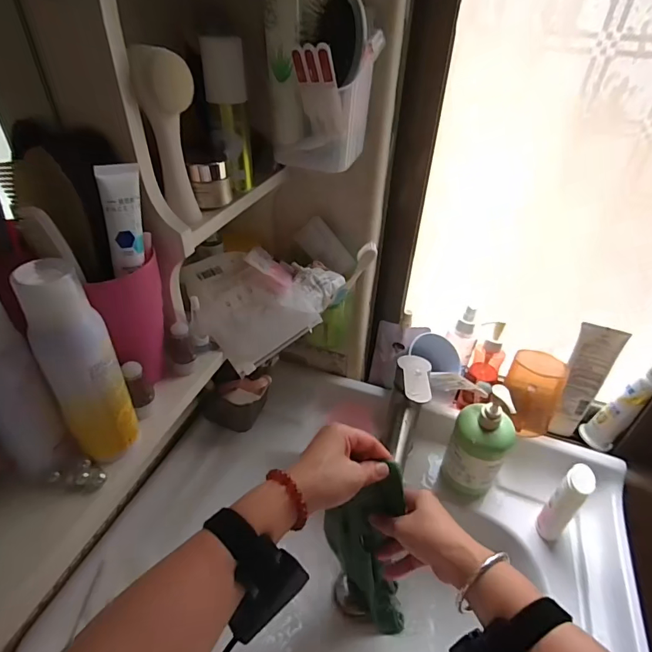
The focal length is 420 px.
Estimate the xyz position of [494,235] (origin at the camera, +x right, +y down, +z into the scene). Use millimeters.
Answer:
(236, -127, 580)

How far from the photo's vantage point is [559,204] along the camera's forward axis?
1.724 ft

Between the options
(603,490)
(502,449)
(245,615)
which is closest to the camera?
(245,615)

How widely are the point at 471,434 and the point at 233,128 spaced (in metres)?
0.444

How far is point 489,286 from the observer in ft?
2.030

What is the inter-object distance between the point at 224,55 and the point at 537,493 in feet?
2.148

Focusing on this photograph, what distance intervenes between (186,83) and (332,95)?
12.4 cm

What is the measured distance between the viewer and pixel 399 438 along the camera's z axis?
516 millimetres

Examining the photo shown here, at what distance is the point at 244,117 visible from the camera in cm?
39.2

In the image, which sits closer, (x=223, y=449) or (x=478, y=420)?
(x=478, y=420)

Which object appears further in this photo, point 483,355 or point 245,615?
point 483,355

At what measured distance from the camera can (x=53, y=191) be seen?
25.9 cm

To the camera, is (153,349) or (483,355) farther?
(483,355)

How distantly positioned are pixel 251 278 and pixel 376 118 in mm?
219

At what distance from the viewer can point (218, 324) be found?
0.428 meters

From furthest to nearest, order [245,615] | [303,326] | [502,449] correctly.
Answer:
[502,449] > [303,326] > [245,615]

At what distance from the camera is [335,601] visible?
1.926 ft

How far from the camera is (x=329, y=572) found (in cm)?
60.5

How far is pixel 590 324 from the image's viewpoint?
22.55 inches

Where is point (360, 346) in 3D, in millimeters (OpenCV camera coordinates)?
(54, 32, 654)

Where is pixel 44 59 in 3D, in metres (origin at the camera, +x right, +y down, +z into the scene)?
(-0.195, -0.185, 0.288)

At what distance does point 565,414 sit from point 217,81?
0.633m

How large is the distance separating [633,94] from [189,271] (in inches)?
19.51
